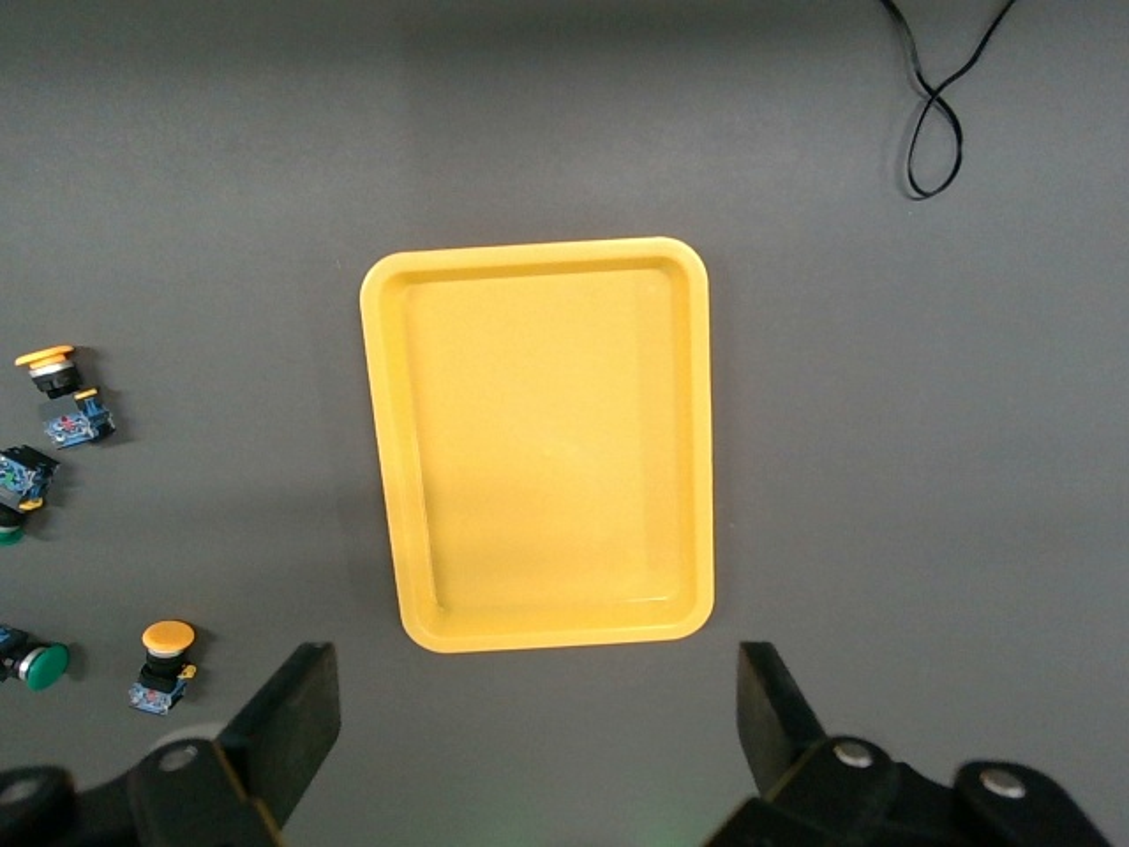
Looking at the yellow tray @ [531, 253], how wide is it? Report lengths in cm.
26.5
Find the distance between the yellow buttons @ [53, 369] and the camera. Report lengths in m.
0.537
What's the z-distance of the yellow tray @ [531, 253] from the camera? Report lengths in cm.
51.5
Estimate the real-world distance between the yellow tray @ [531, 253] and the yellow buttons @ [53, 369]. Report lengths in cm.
39.1
